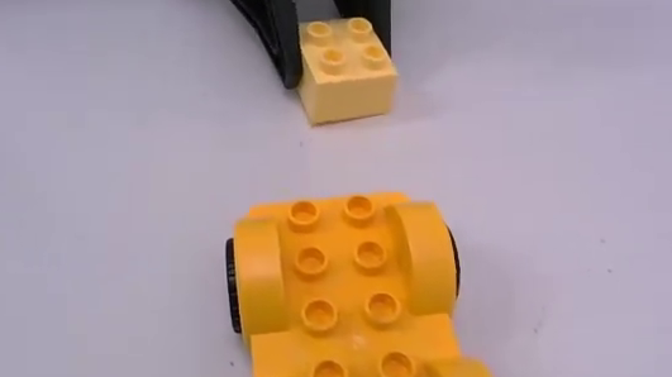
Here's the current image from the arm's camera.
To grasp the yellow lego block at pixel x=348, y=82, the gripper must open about 3.4 cm.
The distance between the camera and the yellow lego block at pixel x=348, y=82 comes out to 18.0 cm.
